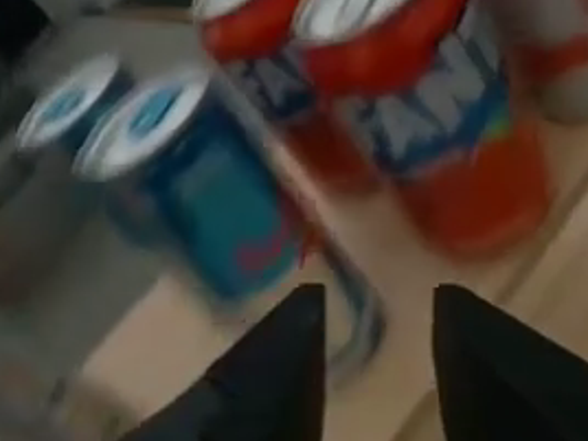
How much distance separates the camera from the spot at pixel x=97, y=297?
232.3 cm.
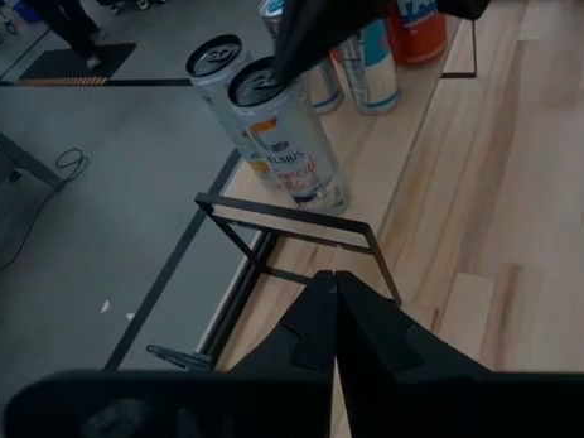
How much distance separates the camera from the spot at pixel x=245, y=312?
55.4 cm.
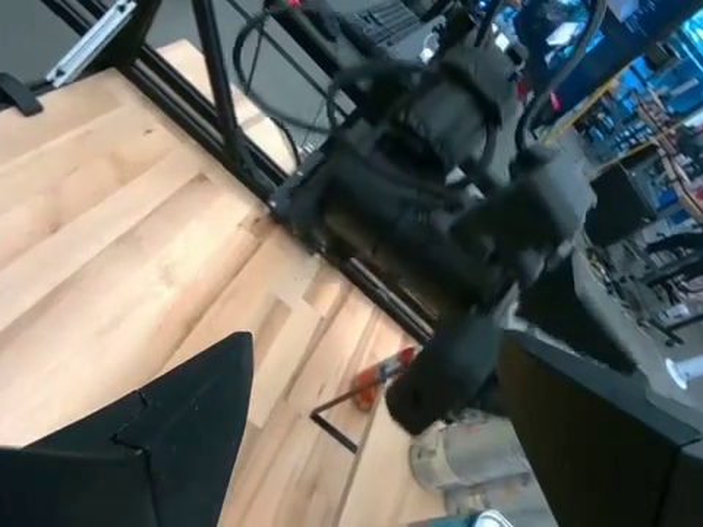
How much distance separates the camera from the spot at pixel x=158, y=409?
6.7 cm.
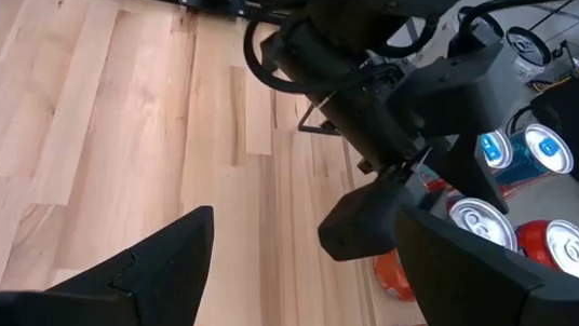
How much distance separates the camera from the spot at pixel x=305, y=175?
56.5 cm.
